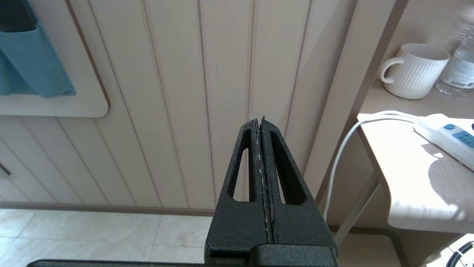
The width of the white ribbed mug is 111 mm.
A string stretched from the power strip located at column 435, row 128 to the white ribbed mug located at column 420, row 61 would measure 168 mm.
